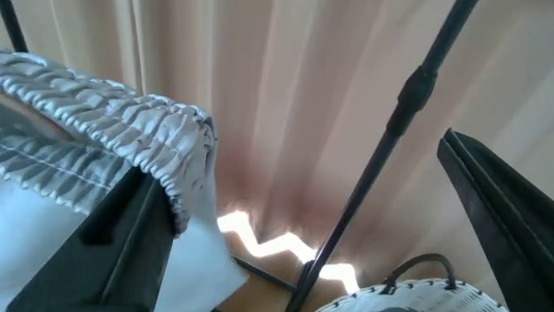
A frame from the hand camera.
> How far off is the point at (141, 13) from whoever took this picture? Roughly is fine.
27 inches
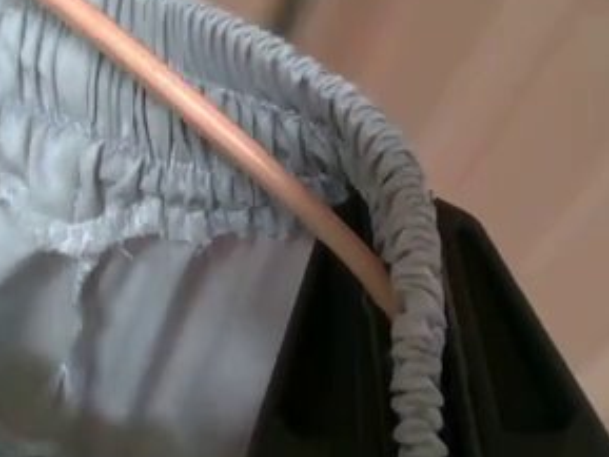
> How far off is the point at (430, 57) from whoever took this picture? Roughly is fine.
28 inches
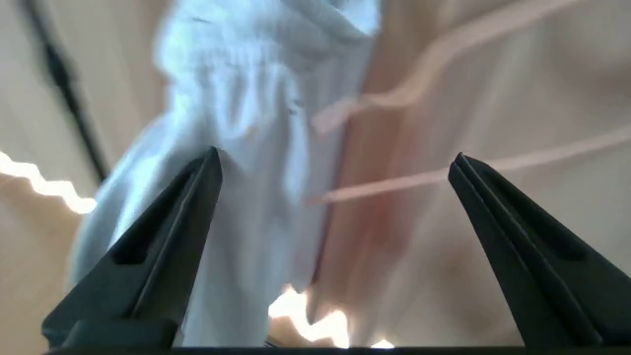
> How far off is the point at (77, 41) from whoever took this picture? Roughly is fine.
21 inches
